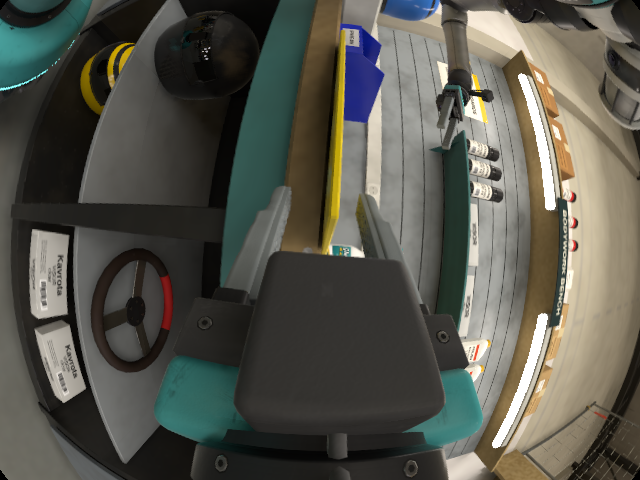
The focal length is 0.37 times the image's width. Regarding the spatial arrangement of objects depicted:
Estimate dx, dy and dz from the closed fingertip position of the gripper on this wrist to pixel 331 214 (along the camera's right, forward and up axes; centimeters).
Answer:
(0.4, -3.0, -1.3)

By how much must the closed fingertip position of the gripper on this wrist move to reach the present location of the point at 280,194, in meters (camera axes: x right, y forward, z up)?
(-0.028, -0.019, 0.001)

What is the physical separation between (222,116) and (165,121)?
0.40m

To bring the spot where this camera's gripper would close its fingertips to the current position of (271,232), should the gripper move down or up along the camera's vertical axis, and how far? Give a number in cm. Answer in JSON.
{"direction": "down", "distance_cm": 2.4}

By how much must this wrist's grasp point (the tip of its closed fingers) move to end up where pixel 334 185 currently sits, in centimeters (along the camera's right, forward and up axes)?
(0.6, -2.5, 0.5)

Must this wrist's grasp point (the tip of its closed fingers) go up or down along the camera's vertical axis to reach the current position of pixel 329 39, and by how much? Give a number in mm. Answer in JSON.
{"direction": "up", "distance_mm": 220}

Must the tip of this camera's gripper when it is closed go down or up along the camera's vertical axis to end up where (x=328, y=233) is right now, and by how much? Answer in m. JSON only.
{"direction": "down", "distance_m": 0.023}

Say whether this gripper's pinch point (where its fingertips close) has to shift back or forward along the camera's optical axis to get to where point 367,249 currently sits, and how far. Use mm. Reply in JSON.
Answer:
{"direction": "back", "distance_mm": 41}

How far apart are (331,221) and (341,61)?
6.27 inches

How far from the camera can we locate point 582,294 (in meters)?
0.95

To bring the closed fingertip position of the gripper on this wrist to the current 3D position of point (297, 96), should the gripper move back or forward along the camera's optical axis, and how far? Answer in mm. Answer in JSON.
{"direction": "forward", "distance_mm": 53}

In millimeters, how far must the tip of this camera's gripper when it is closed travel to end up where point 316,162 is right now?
65

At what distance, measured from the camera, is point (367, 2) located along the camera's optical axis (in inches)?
18.24

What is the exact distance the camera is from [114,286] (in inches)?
15.00

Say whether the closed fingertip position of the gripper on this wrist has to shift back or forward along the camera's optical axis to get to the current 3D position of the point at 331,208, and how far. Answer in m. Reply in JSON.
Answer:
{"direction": "back", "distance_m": 0.029}

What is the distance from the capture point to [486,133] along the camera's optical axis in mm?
947

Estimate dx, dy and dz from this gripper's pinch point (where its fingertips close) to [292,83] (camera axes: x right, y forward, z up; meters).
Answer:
(-0.035, 0.065, 0.153)

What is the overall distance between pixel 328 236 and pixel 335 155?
5.8cm

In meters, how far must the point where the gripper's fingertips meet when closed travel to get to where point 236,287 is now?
0.10

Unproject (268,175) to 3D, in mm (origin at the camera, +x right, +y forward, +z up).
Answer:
(-51, 227, 64)
